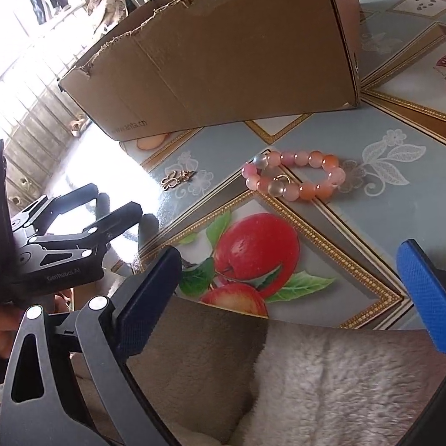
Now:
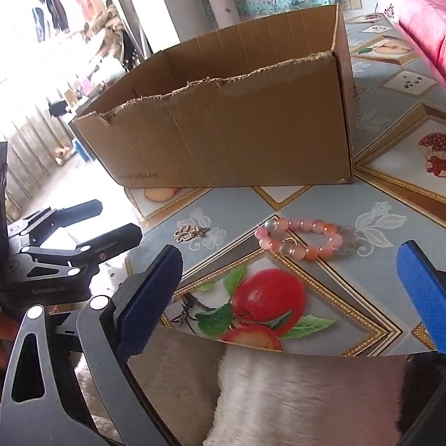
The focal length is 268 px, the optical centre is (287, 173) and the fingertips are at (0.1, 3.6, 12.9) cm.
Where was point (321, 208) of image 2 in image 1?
[321, 139]
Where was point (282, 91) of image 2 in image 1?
out of view
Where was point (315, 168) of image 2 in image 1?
[312, 92]
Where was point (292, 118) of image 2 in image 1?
[275, 30]
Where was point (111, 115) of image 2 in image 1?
[90, 66]
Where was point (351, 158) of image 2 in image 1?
[355, 78]
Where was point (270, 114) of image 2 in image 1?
[248, 29]
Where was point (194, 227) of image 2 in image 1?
[181, 172]
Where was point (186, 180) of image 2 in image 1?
[174, 123]
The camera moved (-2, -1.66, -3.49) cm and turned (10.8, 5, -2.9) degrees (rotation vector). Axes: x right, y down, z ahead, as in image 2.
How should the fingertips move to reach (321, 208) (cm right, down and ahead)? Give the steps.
Match in image 1: (321, 139)
Lens distortion: small
Without the rotation = (321, 139) rotated by (-10.8, -5, 2.9) degrees = (298, 191)
Disparity in x = 298 - 321 = -23 px
Pixels from centre = 298 - 287 = 11 px
Depth = (focal length * move right - pixels from centre * move ahead) / disparity = (268 * (-2) - 11 * (-3.49)) / (-23) = (-536 - (-38.39)) / (-23) = -497.61 / (-23) = 21.6 cm
Right of the camera = (x - centre x) * depth / focal length = (321 - 287) * 21.6 / 268 = 2.7 cm
Down from the camera = (y - centre y) * depth / focal length = (208 - 173) * 21.6 / 268 = 2.8 cm
Offset = (right, down, depth) - fingertips = (2.7, 2.8, 21.6) - (0.1, 3.6, 12.9) = (2.6, -0.8, 8.7) cm
Is that point where the fingertips would close? no
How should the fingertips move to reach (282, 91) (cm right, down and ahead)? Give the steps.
Match in image 1: out of view, so can't triangulate
Estimated depth: about 17.0 cm
Right of the camera: about -0.3 cm
Down from the camera: about -5.4 cm
Offset = (right, down, depth) - fingertips = (-0.3, -5.4, 17.0) - (0.1, 3.6, 12.9) = (-0.4, -9.0, 4.1) cm
Is that point where the fingertips would close? no
